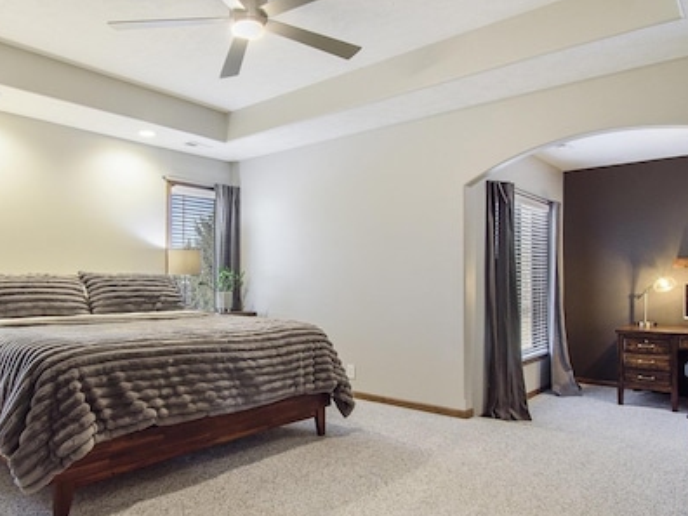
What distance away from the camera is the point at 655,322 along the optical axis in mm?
5850

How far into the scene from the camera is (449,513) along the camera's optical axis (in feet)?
8.12

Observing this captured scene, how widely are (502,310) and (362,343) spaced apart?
1211 mm

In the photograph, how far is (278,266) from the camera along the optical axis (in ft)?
18.0

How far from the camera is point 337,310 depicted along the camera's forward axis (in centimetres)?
501

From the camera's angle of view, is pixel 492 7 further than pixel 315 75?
No

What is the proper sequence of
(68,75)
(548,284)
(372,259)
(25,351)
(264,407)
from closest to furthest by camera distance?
(25,351) → (264,407) → (68,75) → (372,259) → (548,284)

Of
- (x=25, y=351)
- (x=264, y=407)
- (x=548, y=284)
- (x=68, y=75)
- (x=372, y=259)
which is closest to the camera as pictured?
(x=25, y=351)

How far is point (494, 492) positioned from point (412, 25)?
2.75 metres

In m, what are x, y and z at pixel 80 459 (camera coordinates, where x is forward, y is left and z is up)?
(2.21, 1.16, -0.89)

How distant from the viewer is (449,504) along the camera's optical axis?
2.57 meters

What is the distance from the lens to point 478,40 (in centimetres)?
360

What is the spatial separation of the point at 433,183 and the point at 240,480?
9.09 ft

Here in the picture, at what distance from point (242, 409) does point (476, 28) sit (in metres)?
2.76

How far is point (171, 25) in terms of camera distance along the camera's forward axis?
2.79m

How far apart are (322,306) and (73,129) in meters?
2.73

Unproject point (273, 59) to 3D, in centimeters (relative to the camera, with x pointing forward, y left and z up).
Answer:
(388, 51, 141)

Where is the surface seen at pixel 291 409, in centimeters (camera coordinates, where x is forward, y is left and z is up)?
(340, 35, -98)

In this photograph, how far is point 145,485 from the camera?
2.63m

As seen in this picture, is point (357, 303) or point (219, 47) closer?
point (219, 47)

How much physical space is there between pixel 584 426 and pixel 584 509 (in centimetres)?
175

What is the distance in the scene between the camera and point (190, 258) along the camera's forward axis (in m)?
4.95

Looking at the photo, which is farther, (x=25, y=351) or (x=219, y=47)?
(x=219, y=47)
